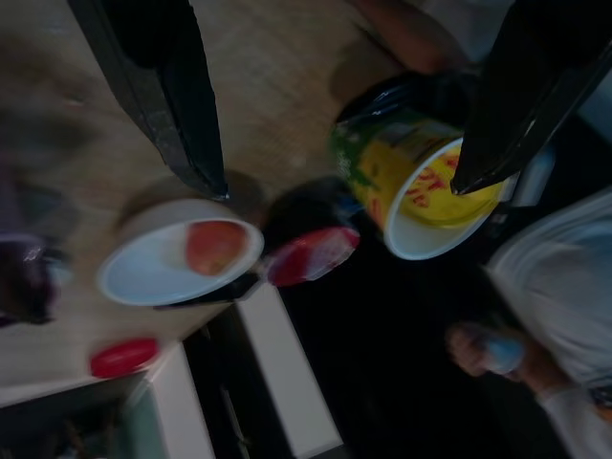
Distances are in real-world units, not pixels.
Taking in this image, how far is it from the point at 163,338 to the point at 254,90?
0.599 meters

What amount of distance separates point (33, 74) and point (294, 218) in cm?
27.4

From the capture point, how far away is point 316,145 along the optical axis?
0.368 metres

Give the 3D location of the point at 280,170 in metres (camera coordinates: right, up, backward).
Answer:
(-0.026, 0.067, -0.375)

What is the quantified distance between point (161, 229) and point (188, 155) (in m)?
0.273

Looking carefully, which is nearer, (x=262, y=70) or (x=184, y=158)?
(x=184, y=158)

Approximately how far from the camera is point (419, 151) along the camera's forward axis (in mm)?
237

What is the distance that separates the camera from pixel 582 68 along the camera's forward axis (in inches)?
2.48

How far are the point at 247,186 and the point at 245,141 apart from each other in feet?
0.205

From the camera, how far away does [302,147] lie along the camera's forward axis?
36.2cm

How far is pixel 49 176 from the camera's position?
0.265m

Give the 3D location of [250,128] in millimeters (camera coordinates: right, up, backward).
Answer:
(-47, 90, -311)

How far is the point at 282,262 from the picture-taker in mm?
452

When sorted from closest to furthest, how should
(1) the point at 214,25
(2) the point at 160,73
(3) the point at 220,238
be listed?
1. (2) the point at 160,73
2. (1) the point at 214,25
3. (3) the point at 220,238

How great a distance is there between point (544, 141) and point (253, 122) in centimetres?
25.8

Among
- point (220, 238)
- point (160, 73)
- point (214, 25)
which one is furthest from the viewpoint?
point (220, 238)

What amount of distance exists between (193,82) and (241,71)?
7.91 inches

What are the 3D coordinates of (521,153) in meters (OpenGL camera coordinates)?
(0.046, 0.018, -0.082)

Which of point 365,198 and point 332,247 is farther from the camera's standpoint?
point 332,247

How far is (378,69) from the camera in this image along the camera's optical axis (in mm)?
308

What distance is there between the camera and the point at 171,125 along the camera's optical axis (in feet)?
0.240

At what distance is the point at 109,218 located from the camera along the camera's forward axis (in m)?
0.329

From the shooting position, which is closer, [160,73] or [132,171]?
[160,73]
